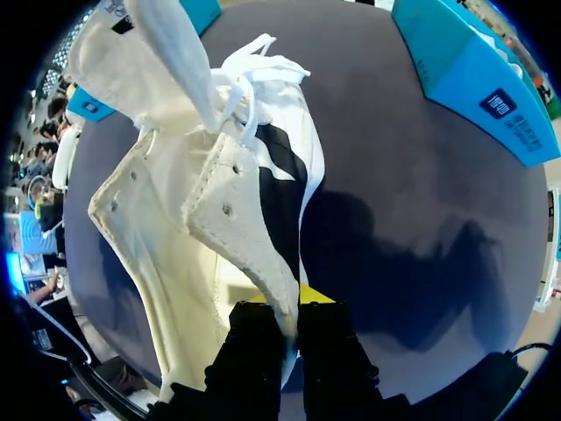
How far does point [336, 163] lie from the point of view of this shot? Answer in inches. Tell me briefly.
6.9 inches.

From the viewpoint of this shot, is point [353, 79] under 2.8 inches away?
no

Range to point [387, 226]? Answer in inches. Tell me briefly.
The depth is 6.6 inches.

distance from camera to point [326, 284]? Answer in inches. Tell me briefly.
About 6.8 inches.

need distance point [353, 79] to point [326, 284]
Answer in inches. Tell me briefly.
9.5 inches or so.

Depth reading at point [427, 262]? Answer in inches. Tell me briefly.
It's roughly 6.3 inches from the lens.

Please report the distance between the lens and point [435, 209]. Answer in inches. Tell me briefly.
Looks like 6.4 inches.

